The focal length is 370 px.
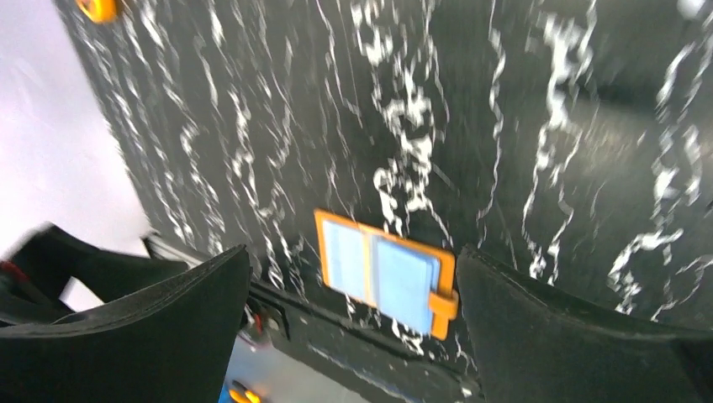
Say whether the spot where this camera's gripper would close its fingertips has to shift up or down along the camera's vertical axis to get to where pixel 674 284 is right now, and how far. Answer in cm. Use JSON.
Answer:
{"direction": "down", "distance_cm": 3.1}

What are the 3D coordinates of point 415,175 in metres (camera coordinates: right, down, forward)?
(0.049, -0.025, 0.308)

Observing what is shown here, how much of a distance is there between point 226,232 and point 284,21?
0.335m

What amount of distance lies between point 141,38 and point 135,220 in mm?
410

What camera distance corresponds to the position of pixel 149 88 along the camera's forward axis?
499 millimetres

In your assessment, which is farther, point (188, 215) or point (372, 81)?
point (188, 215)

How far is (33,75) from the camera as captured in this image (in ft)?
1.831

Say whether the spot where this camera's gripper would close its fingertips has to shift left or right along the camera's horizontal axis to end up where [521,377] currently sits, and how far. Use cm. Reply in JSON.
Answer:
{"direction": "right", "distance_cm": 4.3}

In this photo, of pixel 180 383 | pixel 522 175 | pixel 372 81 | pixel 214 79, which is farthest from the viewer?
pixel 214 79

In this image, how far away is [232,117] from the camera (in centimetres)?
41.9

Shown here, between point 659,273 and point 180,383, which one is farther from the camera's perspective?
point 659,273

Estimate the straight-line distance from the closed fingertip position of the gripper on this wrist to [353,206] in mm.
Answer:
218

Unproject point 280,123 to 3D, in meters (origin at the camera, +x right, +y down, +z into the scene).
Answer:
(-0.079, -0.084, 0.376)

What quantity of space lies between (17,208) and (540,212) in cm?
74.9

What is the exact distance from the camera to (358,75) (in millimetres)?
297

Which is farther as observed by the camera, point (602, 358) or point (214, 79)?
point (214, 79)

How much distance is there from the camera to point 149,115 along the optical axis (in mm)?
532

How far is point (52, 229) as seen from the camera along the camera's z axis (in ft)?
0.991

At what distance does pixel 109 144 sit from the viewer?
664 millimetres

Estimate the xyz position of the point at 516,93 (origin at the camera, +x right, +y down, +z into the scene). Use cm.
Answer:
(10.3, -7.2, 23.4)

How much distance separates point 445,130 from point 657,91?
0.410 feet

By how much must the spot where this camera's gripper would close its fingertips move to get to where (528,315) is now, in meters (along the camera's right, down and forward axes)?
(0.043, 0.007, -0.063)

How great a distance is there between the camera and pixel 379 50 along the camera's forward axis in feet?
0.908

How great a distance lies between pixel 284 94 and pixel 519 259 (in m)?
0.258

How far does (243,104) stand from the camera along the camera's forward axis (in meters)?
0.397

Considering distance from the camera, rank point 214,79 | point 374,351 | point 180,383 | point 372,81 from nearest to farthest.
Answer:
point 180,383, point 372,81, point 214,79, point 374,351

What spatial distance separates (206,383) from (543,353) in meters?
0.089
